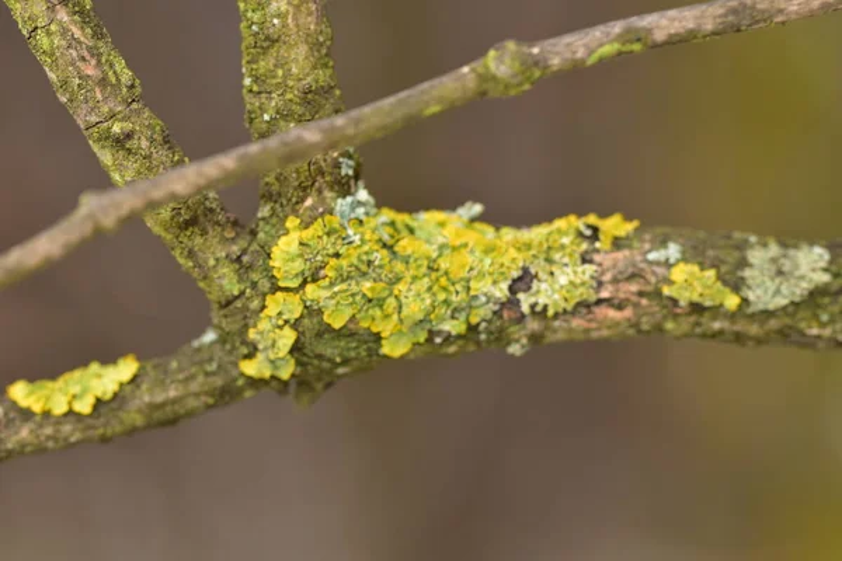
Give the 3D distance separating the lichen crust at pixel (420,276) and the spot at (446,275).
0.4 cm

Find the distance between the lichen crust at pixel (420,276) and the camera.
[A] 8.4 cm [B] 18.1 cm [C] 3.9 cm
B

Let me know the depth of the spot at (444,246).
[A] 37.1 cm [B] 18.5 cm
B

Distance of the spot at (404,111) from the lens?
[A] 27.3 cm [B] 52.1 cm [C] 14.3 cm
C

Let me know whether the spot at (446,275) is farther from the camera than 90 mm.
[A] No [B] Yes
B

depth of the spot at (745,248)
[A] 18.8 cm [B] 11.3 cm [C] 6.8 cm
A

